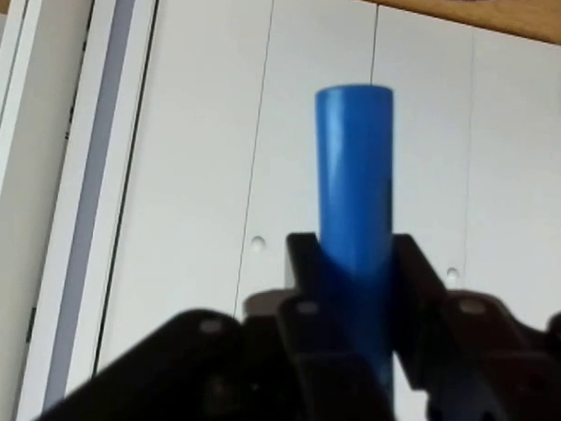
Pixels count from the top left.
Operator: what is distance of pixel (197, 18) to the camera
Measure in feet. Roughly is fine.
Robot: About 7 feet from the camera.
Operator: Which is closer to the camera if you compare pixel (18, 325) and pixel (251, 318)?
Robot: Pixel (251, 318) is the nearer one.
Operator: If I'm looking through this camera, how far away is pixel (89, 20)? Measure in feet. Roughly is fine.
Robot: I'd estimate 7 feet.
Operator: By how much does the camera's distance to pixel (350, 46) exceed its distance to pixel (391, 256)? Measure in feet. Roughly is fine.
Robot: About 8 feet further away.
Operator: pixel (443, 305) further than 0.9 feet from cam
Robot: no
Operator: How far is pixel (89, 20) located from pixel (251, 318)? Measure in feet. Roughly is fine.
Robot: Close to 7 feet.
